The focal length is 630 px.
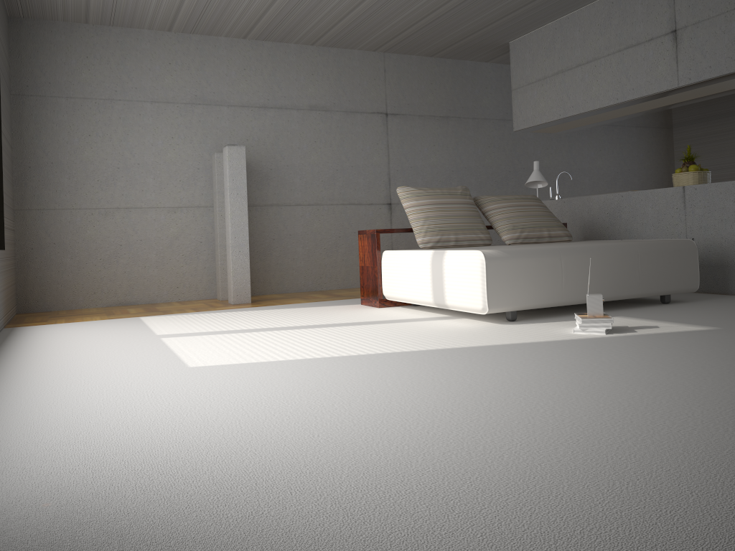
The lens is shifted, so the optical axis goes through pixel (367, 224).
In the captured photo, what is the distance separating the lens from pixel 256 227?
7.75 meters

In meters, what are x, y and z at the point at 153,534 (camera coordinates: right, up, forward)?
(-0.47, -0.68, 1.40)

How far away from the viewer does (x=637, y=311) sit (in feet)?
15.8

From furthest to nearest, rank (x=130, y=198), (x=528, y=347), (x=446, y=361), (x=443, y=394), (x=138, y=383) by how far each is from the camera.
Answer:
(x=130, y=198)
(x=528, y=347)
(x=446, y=361)
(x=138, y=383)
(x=443, y=394)

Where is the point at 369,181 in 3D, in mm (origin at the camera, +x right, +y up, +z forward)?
(24, 569, 8419)

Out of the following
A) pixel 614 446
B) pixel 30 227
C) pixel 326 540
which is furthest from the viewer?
pixel 30 227

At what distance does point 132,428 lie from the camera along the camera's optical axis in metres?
2.23

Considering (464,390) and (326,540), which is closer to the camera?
(326,540)

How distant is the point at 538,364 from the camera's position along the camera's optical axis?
3017mm

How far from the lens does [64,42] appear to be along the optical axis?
6.93m

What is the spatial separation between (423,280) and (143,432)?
315 centimetres

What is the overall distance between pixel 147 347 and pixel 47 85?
13.7 ft

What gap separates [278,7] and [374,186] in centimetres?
268

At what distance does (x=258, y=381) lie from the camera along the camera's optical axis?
2.91 meters

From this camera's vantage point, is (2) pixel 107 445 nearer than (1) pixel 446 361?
Yes

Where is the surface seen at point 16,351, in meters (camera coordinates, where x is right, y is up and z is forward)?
(-2.25, -0.82, 4.07)

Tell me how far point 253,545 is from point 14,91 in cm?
674

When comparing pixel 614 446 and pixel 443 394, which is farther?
pixel 443 394

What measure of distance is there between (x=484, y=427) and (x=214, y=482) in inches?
34.4

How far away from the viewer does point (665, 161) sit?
10.8m

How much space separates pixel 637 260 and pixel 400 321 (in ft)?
6.27

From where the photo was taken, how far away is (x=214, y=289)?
24.6 ft

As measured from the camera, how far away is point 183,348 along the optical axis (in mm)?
3942
